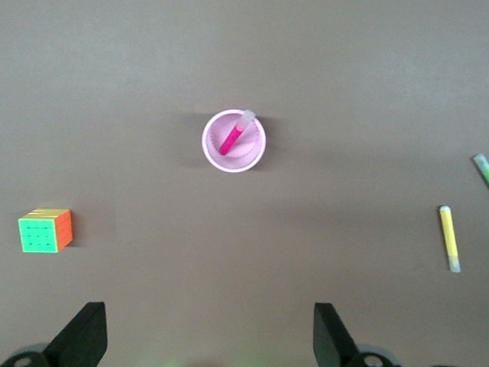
distance from fingertips to the pink cup: 41.5 centimeters
distance from fingertips to the pink marker: 36.9 centimeters
